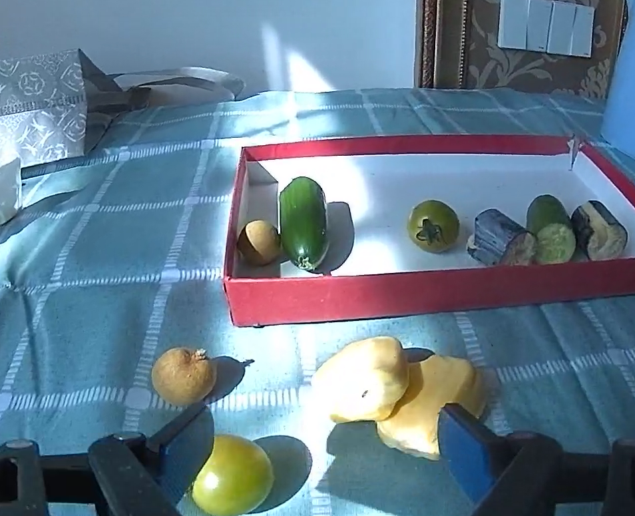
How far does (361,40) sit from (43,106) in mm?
488

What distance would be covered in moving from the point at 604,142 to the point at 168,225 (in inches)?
19.32

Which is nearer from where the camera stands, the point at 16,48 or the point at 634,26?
the point at 634,26

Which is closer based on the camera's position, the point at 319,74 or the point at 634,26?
the point at 634,26

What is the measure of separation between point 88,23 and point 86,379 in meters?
0.66

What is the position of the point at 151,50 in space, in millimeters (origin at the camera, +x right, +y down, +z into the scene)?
(-264, -333, 712)

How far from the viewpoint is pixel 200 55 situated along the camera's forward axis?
2.399 feet

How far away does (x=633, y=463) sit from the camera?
0.07 m

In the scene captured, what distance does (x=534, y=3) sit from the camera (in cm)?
63.1

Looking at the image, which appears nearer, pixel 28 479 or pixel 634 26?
pixel 28 479

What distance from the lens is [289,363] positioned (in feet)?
0.83

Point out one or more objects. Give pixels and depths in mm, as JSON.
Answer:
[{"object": "checked cloth", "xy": [76, 294], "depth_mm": 301}, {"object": "red tray", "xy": [448, 291], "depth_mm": 268}]

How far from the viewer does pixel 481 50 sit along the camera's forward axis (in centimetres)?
67.8

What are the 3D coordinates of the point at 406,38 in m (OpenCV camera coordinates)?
(0.139, -0.350, 0.727)

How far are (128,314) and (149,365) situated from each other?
46 millimetres

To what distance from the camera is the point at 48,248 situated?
0.35m

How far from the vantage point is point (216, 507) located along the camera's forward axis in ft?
0.56

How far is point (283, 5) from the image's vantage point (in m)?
0.70
